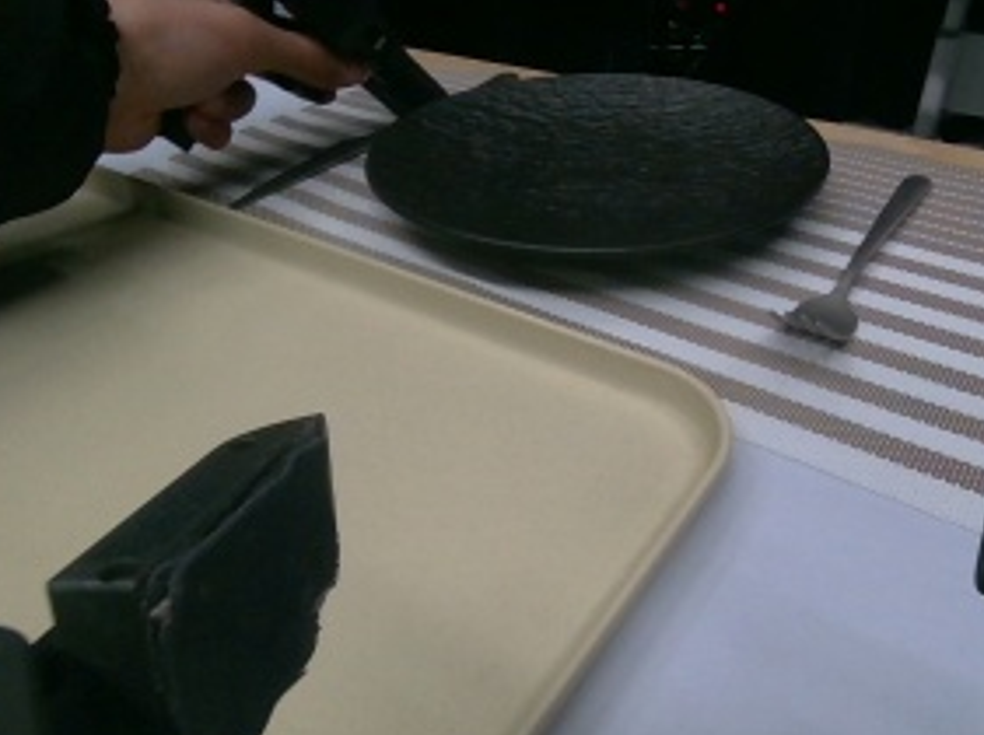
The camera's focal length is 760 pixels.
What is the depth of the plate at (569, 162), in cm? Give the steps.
Real size: about 20.2 cm
Edges: (369, 164), (828, 164)
Apparent size = 828 - 369 = 459 px
Distance = focal length * real size / apparent size = 760 * 20.2 / 459 = 33.4 cm
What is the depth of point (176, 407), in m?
0.24
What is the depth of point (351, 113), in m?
0.46
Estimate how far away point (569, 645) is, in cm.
17.5
